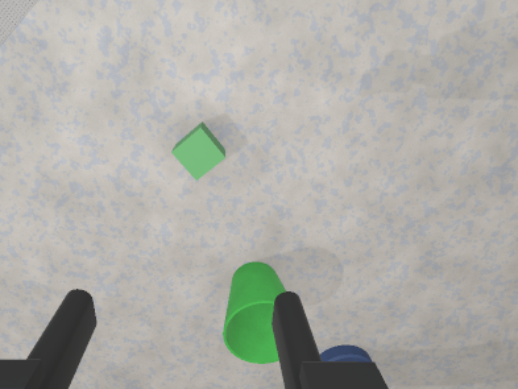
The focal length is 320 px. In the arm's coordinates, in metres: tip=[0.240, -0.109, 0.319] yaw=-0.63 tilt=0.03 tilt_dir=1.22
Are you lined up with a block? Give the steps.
Block: pixel (199, 150)
Going straight down, the gripper lands at: (205, 158)
Offset right in the image ~ -0.007 m
Offset up in the image ~ 0.007 m
Image right, in the arm's axes = (cos(yaw), sin(yaw)) = (cos(-0.63), sin(-0.63)) = (0.808, -0.589)
Image up, in the arm's axes = (-sin(yaw), cos(yaw)) = (0.589, 0.808)
Move = offset right * image right + offset up * image up = -0.007 * (0.808, -0.589) + 0.007 * (0.589, 0.808) = (-0.002, 0.010) m
New position = tip + move = (0.240, -0.109) + (-0.002, 0.010) = (0.238, -0.099) m
Distance to move = sqrt((-0.002)**2 + 0.010**2) = 0.010 m
Lined up (within 0.02 m)? 0.010 < 0.02, so yes
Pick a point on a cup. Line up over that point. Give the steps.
Cup: pixel (255, 319)
Going straight down, the gripper lands at: (205, 158)
Offset right in the image ~ 0.063 m
Offset up in the image ~ -0.209 m
Image right, in the arm's axes = (cos(yaw), sin(yaw)) = (cos(-0.63), sin(-0.63)) = (0.808, -0.589)
Image up, in the arm's axes = (-sin(yaw), cos(yaw)) = (0.589, 0.808)
Move = offset right * image right + offset up * image up = 0.063 * (0.808, -0.589) + (-0.209) * (0.589, 0.808) = (-0.072, -0.206) m
New position = tip + move = (0.240, -0.109) + (-0.072, -0.206) = (0.168, -0.315) m
Distance to move = sqrt((-0.072)**2 + (-0.206)**2) = 0.218 m
Lined up to begin with (within 0.02 m)? 0.218 >= 0.02, so no
